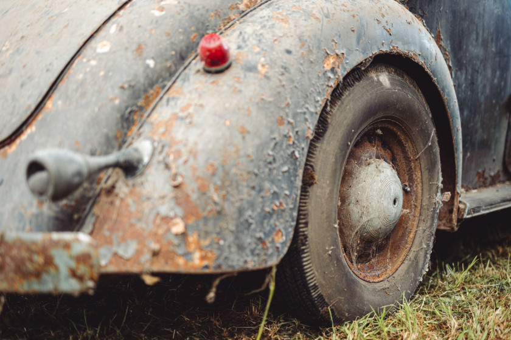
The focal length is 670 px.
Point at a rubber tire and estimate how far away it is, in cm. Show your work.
Pixel: (322, 176)
Edge pixels: (325, 324), (389, 67)
Span in the image = √((389 − 325)² + (324 − 67)²) = 265 px
Actual span ≈ 60.0 cm
Distance from the camera = focal length × actual span ÷ span in the image = 670 × 60.0 ÷ 265 = 151.7 cm
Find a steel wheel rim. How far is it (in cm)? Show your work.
Pixel: (407, 223)
Edge pixels: (373, 281), (389, 117)
Span in the image = √((389 − 373)² + (281 − 117)²) = 165 px
Actual span ≈ 42.8 cm
Distance from the camera = focal length × actual span ÷ span in the image = 670 × 42.8 ÷ 165 = 173.8 cm
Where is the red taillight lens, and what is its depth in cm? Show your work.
Pixel: (214, 53)
Edge pixels: (208, 34), (219, 71)
Span in the image = √((219 − 208)² + (71 − 34)²) = 39 px
Actual span ≈ 7.8 cm
Distance from the camera = focal length × actual span ÷ span in the image = 670 × 7.8 ÷ 39 = 134.0 cm
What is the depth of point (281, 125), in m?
1.325
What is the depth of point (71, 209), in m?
1.274
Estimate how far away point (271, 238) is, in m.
1.301
